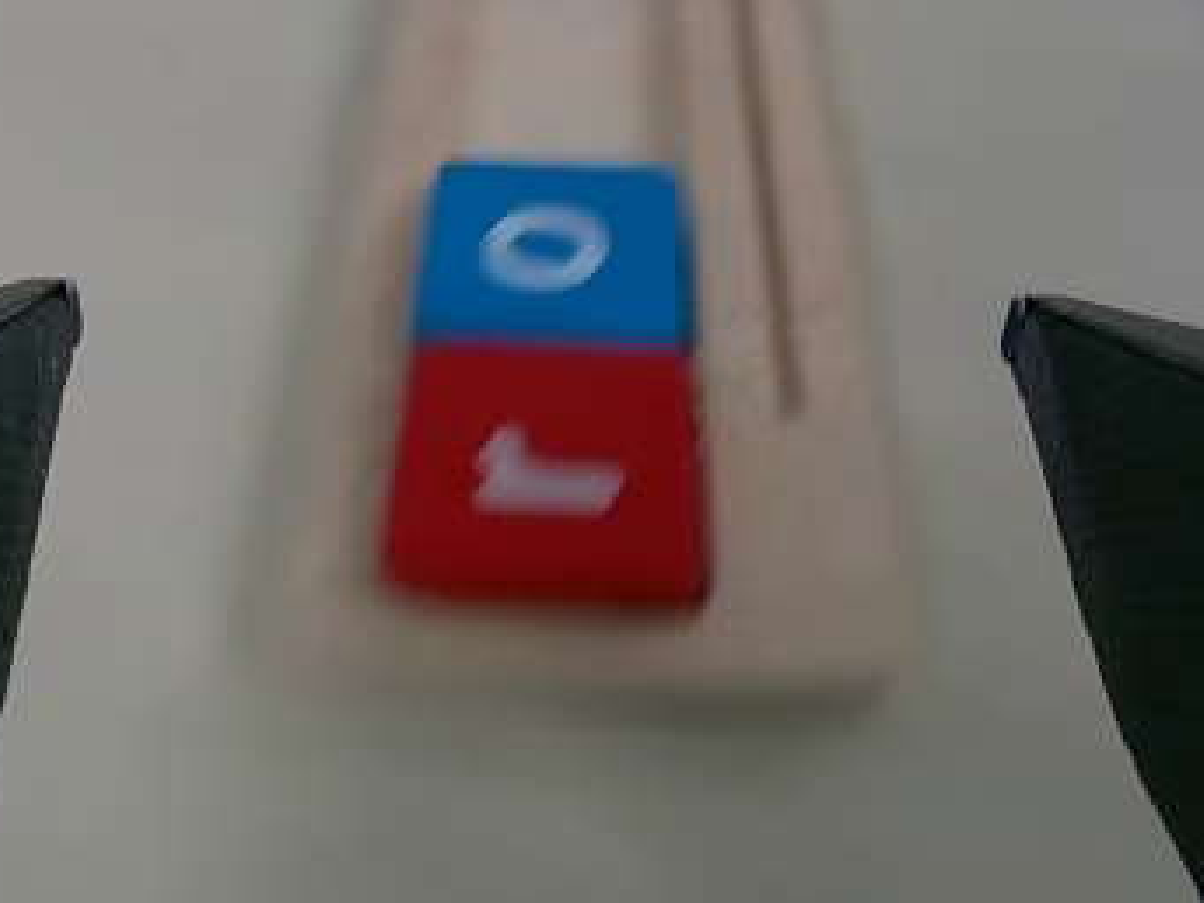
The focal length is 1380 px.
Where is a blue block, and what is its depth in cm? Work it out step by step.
Location: (540, 253)
Edge pixels: (426, 249), (685, 256)
Apparent size = √((685 - 426)² + (256 - 249)²) = 259 px
True size ≈ 3.3 cm
Distance = focal length × true size / apparent size = 1380 × 3.3 / 259 = 17.6 cm
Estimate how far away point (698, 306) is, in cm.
18.1
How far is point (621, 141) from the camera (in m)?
0.21
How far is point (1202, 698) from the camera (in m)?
0.08
